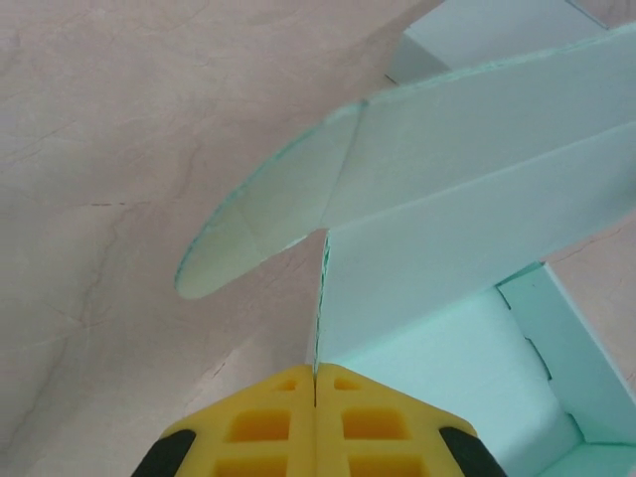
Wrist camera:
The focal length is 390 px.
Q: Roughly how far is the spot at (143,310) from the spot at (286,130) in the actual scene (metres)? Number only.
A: 0.145
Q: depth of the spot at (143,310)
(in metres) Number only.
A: 0.204
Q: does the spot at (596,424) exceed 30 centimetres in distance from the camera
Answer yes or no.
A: no
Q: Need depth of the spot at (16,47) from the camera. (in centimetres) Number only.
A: 25.1
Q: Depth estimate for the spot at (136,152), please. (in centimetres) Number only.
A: 23.8
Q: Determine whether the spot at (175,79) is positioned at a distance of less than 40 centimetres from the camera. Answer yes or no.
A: yes
